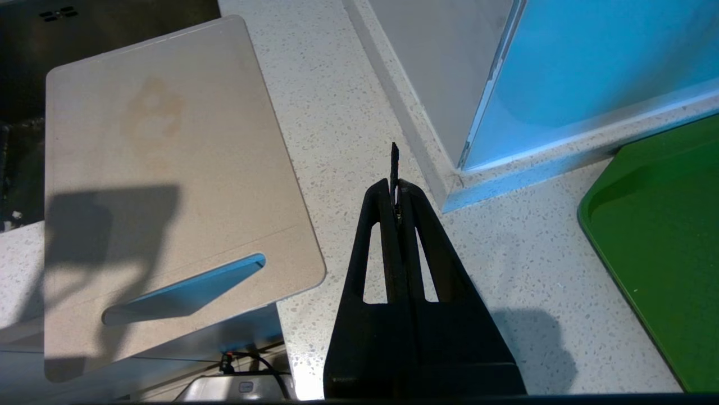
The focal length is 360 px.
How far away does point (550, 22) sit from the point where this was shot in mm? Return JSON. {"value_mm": 200}
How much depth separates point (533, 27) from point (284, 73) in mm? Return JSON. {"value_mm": 237}
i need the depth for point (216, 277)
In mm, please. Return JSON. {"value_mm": 327}
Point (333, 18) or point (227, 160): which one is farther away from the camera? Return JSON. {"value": "point (333, 18)"}
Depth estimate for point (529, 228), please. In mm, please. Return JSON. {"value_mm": 338}
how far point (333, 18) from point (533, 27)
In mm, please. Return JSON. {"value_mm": 337}
